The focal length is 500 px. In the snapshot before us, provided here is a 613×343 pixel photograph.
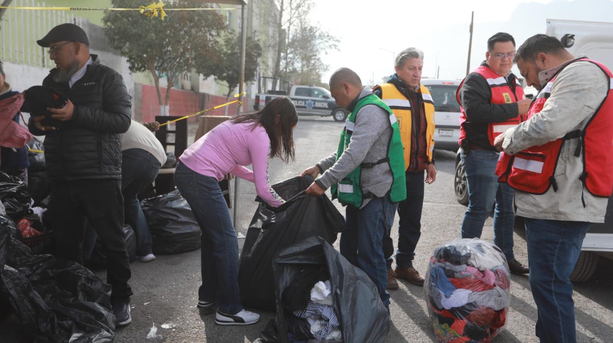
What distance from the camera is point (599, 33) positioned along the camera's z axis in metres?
4.22

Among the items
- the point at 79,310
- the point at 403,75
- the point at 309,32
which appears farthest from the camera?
the point at 309,32

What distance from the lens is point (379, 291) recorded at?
3.28 metres

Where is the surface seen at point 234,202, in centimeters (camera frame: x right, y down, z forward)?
(-74, 32, 516)

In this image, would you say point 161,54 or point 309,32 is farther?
point 309,32

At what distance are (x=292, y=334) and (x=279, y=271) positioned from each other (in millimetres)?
346

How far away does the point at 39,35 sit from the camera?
9.70m

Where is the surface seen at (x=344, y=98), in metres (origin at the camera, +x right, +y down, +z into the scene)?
(0.24, -0.46, 3.20)

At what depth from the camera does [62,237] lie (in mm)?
3244

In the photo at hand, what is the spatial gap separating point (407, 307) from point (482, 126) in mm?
1486

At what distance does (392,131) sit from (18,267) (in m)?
2.38

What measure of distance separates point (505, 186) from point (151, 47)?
1178 cm

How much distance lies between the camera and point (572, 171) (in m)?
2.45

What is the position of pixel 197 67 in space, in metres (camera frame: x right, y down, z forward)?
(-3.57, -3.42, 16.48)

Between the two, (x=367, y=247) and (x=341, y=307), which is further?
(x=367, y=247)

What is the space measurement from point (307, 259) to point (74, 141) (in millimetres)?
1581

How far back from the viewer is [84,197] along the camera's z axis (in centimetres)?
307

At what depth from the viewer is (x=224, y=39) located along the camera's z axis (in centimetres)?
2347

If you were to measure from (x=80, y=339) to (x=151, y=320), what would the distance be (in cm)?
61

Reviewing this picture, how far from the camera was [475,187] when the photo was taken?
3.91 metres

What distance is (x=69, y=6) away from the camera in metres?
12.1

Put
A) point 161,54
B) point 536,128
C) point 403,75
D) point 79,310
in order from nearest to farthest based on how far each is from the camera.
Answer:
1. point 536,128
2. point 79,310
3. point 403,75
4. point 161,54
